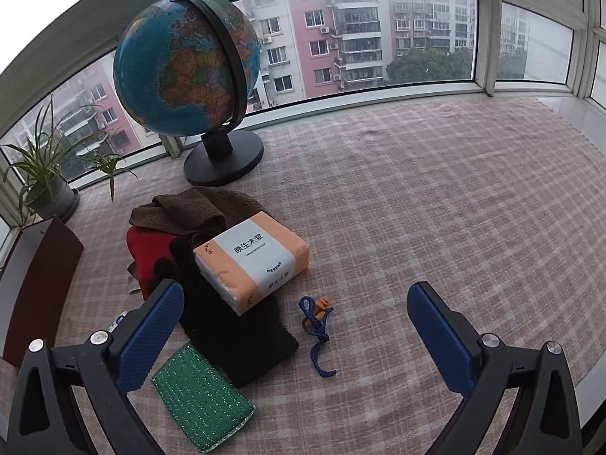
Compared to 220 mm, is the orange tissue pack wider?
No.

